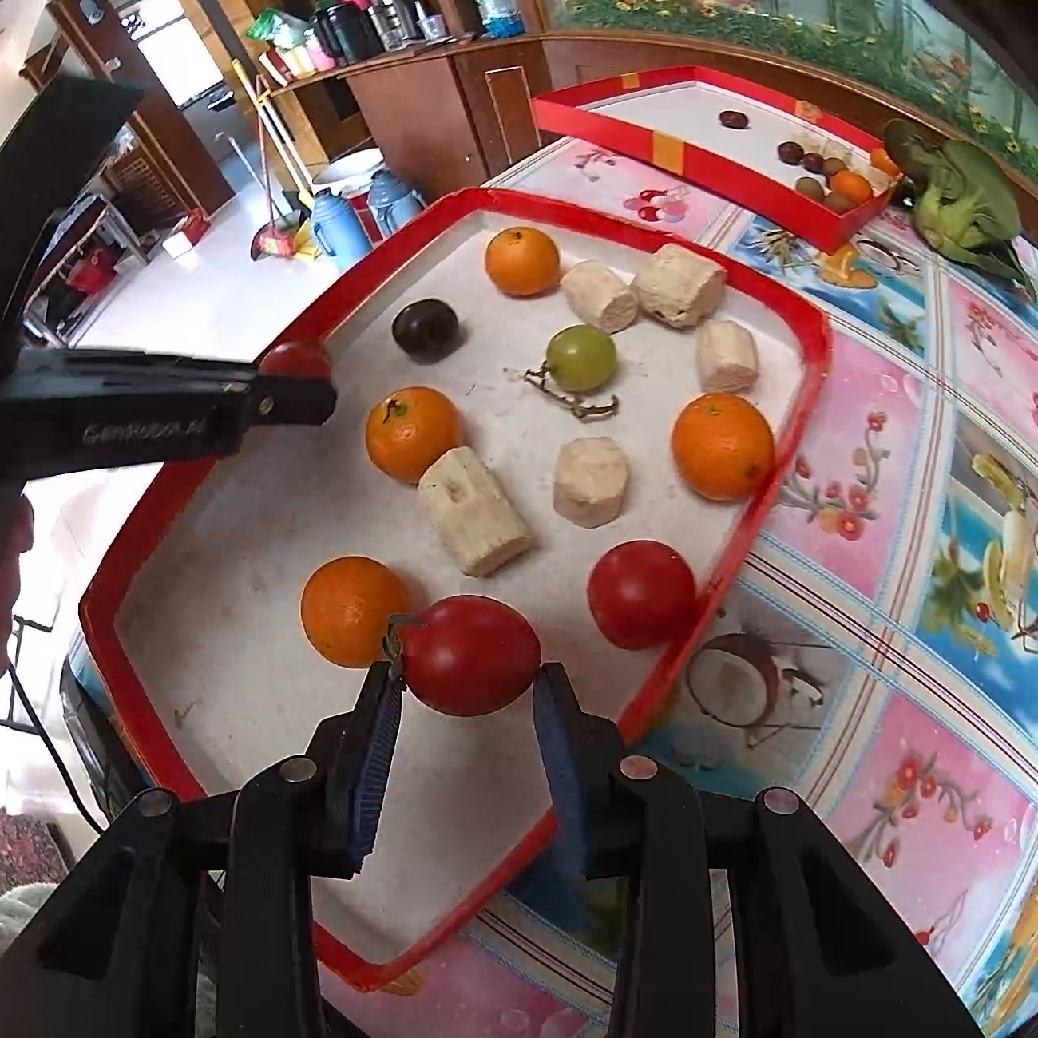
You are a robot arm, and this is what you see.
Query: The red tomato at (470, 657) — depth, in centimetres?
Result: 10.8 centimetres
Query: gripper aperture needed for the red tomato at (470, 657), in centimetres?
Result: 3.3 centimetres
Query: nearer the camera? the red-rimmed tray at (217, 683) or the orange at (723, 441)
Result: The orange
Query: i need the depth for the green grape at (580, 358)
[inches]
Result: 6.6 inches
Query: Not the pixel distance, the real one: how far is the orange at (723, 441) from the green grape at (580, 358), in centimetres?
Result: 6.1 centimetres
